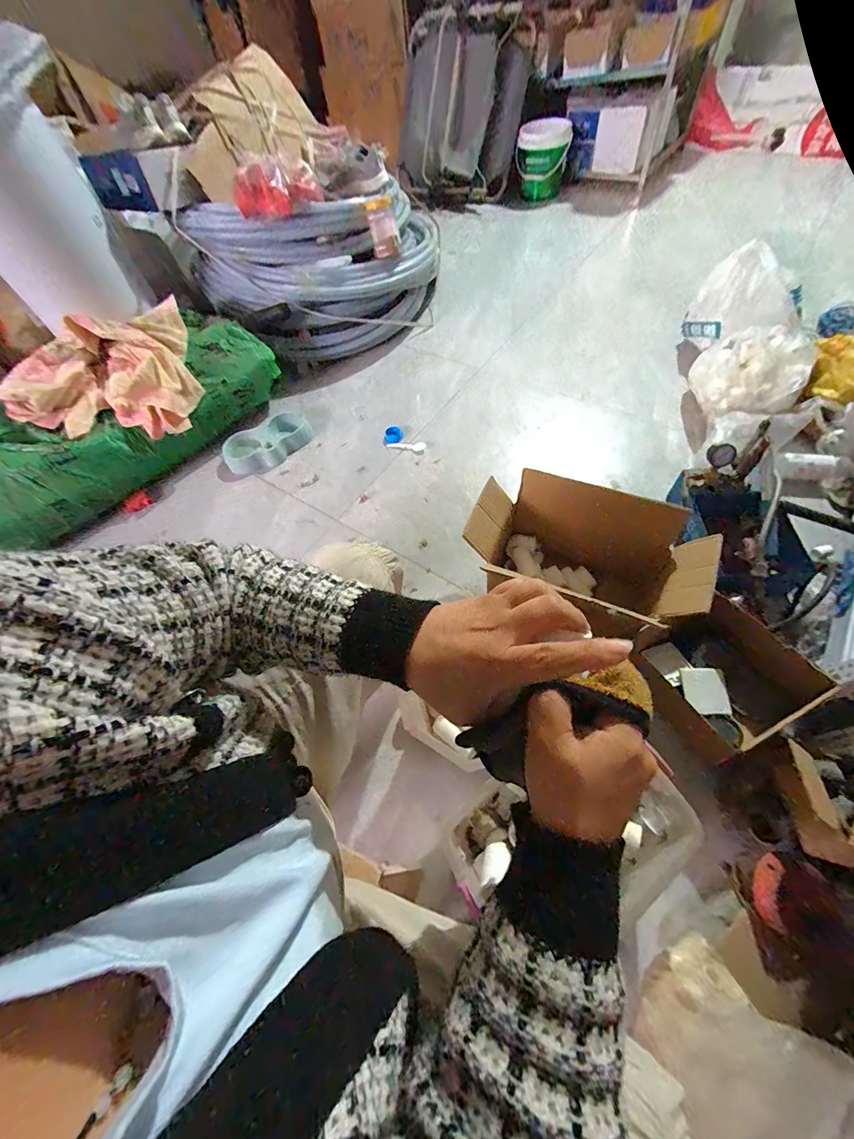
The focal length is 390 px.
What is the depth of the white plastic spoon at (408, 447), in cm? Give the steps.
Opposite edges: (386, 447), (427, 447)
True size across the line of sight ≈ 13.2 cm
Apparent size = 427 - 386 = 41 px
Depth = focal length * true size / apparent size = 390 * 13.2 / 41 = 125.6 cm
